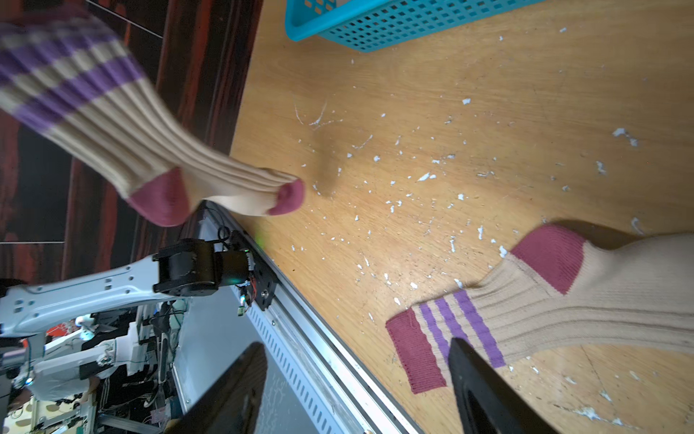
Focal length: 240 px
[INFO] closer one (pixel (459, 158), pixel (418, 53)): pixel (459, 158)
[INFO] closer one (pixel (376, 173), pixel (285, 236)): pixel (376, 173)
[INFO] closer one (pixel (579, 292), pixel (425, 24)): pixel (579, 292)
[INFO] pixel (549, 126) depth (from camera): 20.0 cm
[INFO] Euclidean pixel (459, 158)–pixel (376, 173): 10.1 cm
